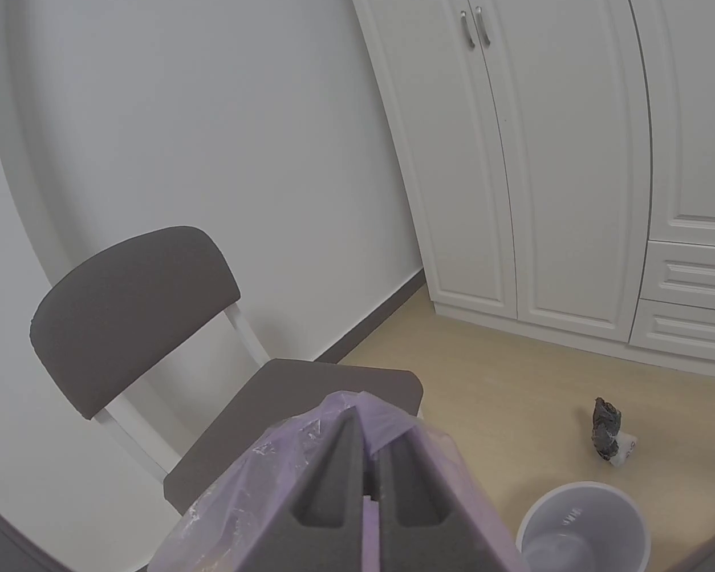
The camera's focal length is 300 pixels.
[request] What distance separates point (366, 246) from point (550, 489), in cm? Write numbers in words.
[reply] one hundred seven centimetres
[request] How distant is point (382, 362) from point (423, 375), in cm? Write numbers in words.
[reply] nineteen centimetres
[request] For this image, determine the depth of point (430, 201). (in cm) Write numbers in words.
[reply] one hundred two centimetres
